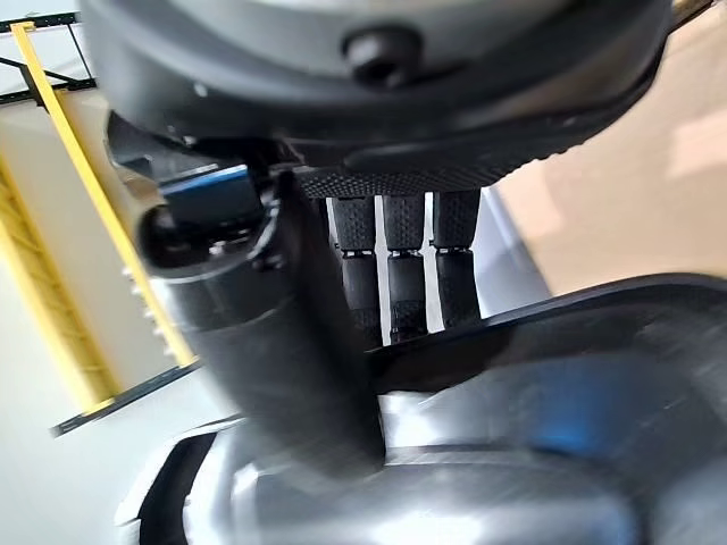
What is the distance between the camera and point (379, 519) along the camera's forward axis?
0.092m

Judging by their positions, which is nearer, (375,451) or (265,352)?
(265,352)

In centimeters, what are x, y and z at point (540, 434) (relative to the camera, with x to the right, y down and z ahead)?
(4.6, 3.9, 8.8)

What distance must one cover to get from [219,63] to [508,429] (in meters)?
0.099

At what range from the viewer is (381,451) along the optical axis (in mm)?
90

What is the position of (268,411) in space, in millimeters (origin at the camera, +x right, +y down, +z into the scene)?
(-20, 27, 71)

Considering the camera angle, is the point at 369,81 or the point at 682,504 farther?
the point at 682,504

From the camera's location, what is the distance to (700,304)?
0.084 meters

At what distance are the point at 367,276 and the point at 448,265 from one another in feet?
0.107

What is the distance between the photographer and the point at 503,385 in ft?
0.298

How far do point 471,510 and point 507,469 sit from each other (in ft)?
0.046

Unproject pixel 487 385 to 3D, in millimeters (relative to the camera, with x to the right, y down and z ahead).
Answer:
(34, 27, 92)

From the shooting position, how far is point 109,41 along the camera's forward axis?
0.144 feet

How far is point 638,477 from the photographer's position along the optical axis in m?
0.084

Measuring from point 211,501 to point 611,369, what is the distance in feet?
0.420

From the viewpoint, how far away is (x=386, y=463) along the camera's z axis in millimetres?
92

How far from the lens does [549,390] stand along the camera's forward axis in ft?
0.293

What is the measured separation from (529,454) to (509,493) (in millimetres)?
11

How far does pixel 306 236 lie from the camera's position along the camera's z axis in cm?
6.3

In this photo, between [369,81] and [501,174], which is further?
[501,174]

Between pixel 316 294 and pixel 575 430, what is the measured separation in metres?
0.077
